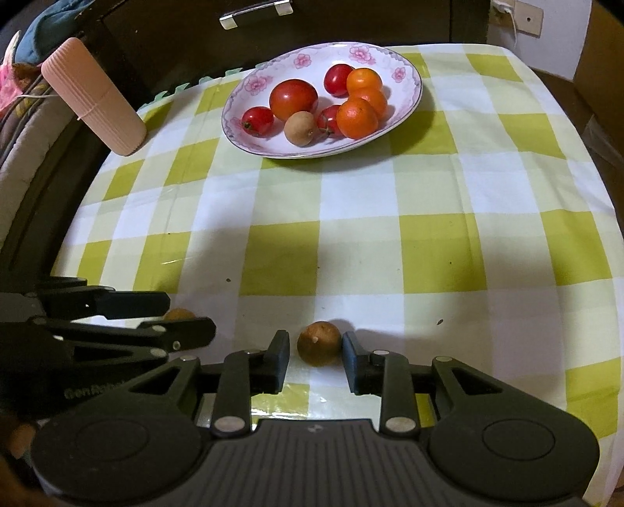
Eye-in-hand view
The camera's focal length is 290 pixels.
Query: how far between the ribbed pink cup @ column 94, row 103 and the darker brown fruit @ column 319, row 342
Use centimetres.
Result: Approx. 35.6 centimeters
Query: Is the darker brown fruit @ column 319, row 342 set back farther from the camera than the surface at column 334, row 128?
Result: No
Query: Guess how far the ribbed pink cup @ column 94, row 103 is from the lens. Use centimetres.
Result: Approx. 22.1 centimeters
